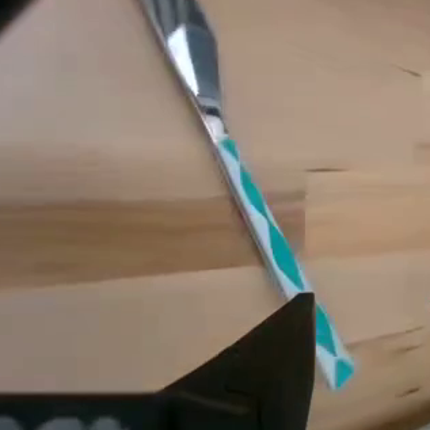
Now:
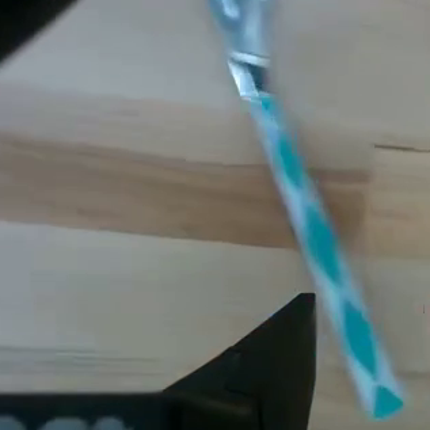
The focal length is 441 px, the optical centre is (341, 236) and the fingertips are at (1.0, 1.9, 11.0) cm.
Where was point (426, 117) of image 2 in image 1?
[339, 144]
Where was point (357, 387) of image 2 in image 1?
[320, 365]
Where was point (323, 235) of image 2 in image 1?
[283, 246]
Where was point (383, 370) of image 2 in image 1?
[338, 348]
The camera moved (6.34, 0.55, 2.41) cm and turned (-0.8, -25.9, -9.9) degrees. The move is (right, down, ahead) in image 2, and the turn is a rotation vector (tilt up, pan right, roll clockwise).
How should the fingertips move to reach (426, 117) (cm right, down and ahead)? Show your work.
In image 1: (339, 144)
Lens distortion: small
With the camera's turn undone = (339, 144) rotated by (0.8, 25.9, 9.9) degrees = (572, 146)
Parallax in x = 572 - 426 = 146 px
Pixels from centre = 572 - 341 = 231 px
Depth = (focal length * move right - pixels from centre * move ahead) / parallax = (441 * 6.34 - 231 * 2.41) / 146 = (2795.94 - 556.71) / 146 = 2239.23 / 146 = 15.3 cm
Right of the camera = (x - centre x) * depth / focal length = (426 - 341) * 15.3 / 441 = 2.9 cm
Down from the camera = (y - centre y) * depth / focal length = (117 - 236) * 15.3 / 441 = -4.1 cm
From the fingertips = (right, down, depth) - fingertips = (2.9, -4.1, 15.3) - (1.0, 1.9, 11.0) = (1.9, -6.0, 4.3) cm
Would the fingertips close on that exact spot? no
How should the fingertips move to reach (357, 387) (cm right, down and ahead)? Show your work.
In image 1: (320, 365)
Lens distortion: small
With the camera's turn undone = (320, 365) rotated by (0.8, 25.9, 9.9) degrees = (504, 380)
Parallax in x = 504 - 357 = 147 px
Pixels from centre = 504 - 341 = 163 px
Depth = (focal length * move right - pixels from centre * move ahead) / parallax = (441 * 6.34 - 163 * 2.41) / 147 = (2795.94 - 392.83) / 147 = 2403.11 / 147 = 16.3 cm
Right of the camera = (x - centre x) * depth / focal length = (357 - 341) * 16.3 / 441 = 0.6 cm
Down from the camera = (y - centre y) * depth / focal length = (387 - 236) * 16.3 / 441 = 5.6 cm
From the fingertips = (right, down, depth) - fingertips = (0.6, 5.6, 16.3) - (1.0, 1.9, 11.0) = (-0.4, 3.7, 5.3) cm
Would the fingertips close on that exact spot? no
